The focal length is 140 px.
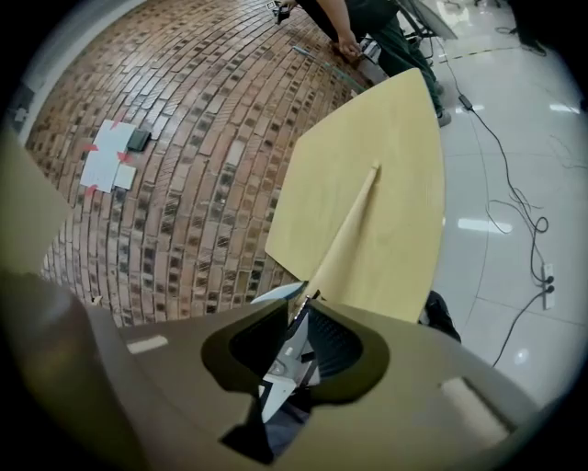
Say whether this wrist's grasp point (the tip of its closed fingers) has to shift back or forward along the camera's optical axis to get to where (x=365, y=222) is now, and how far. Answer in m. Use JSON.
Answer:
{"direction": "forward", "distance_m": 0.132}

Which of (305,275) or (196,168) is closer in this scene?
(305,275)

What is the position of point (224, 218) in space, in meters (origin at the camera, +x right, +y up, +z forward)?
(-0.301, 0.065, 0.539)

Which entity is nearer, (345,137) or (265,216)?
(345,137)

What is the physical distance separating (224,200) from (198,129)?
32.6 cm

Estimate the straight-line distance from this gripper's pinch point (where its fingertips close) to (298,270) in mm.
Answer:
278

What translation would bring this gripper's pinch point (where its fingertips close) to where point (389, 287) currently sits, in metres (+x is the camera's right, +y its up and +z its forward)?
(0.141, -0.025, 0.069)

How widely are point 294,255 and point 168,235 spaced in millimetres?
498

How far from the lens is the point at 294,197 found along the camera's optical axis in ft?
1.670

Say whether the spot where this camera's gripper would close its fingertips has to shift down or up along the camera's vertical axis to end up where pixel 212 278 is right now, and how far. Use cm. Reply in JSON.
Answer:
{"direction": "down", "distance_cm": 14.0}

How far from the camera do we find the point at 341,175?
1.052 ft

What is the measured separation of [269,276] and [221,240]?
0.289 m

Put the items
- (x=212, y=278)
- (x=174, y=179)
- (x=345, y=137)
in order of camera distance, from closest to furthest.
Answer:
(x=345, y=137)
(x=174, y=179)
(x=212, y=278)

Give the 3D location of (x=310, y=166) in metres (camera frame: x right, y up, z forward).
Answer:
(0.045, 0.237, 0.463)

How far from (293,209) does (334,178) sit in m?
0.198

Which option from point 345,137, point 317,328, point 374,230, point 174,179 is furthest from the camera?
point 174,179

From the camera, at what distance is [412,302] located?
0.467 ft

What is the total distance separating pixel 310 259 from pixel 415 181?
27.2 cm

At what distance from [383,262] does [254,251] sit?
0.543 meters

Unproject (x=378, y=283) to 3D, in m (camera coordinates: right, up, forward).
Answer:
(0.126, -0.076, 0.190)

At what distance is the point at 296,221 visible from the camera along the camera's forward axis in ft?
1.493

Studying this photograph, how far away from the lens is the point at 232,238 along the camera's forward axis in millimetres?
567

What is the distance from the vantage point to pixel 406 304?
147mm

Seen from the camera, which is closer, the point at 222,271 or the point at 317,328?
the point at 317,328

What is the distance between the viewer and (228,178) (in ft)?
1.714

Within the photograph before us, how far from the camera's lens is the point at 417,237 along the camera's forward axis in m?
0.158

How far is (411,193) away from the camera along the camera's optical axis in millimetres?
176
